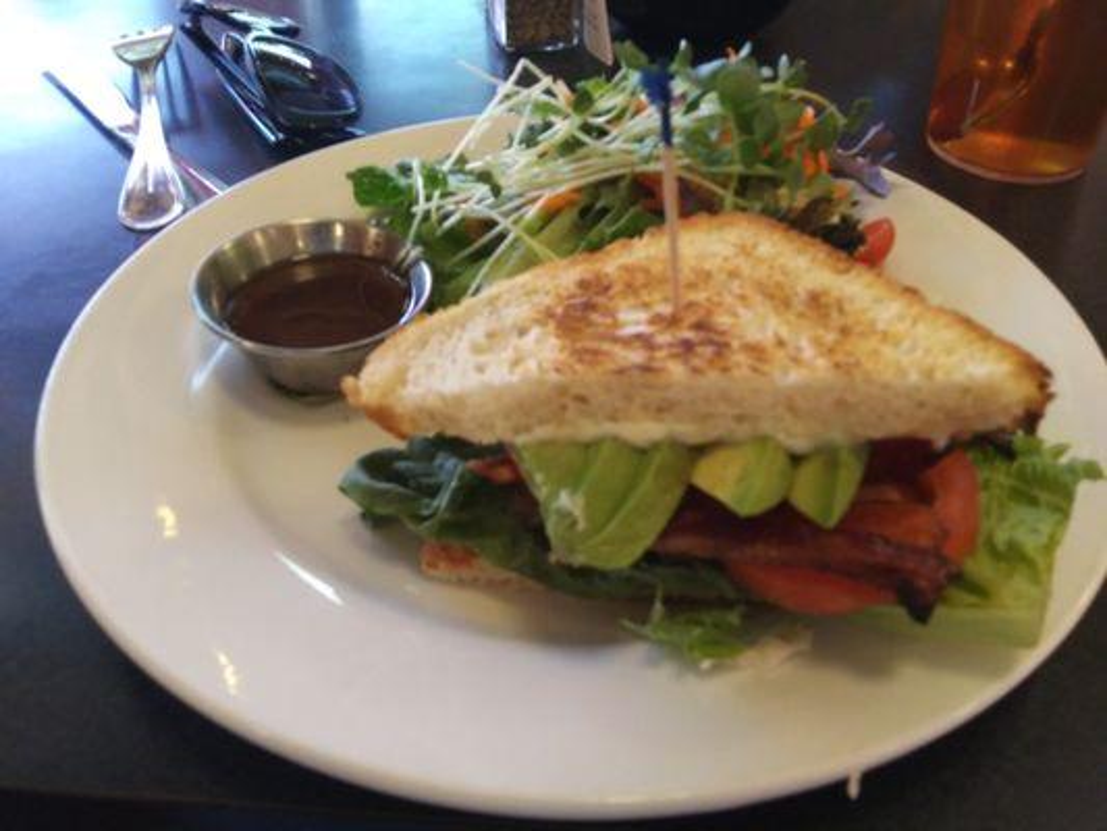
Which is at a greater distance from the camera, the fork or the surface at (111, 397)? The fork.
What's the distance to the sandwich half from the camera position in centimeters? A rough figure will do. 34 cm.
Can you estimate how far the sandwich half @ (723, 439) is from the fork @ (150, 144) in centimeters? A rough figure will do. 26 cm.
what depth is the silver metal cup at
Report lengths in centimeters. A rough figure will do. 45 cm.
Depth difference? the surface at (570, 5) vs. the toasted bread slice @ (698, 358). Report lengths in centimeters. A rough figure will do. 25 cm.
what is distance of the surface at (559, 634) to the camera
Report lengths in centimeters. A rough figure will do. 35 cm.
